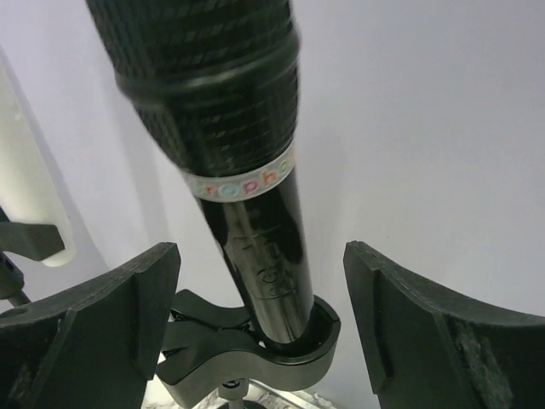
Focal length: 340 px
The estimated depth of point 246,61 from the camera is 6.8cm.
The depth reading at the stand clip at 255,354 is 16.6cm.
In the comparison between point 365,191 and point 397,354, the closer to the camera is point 397,354.
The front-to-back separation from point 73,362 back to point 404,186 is 14.2cm.
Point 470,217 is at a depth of 20.7cm.
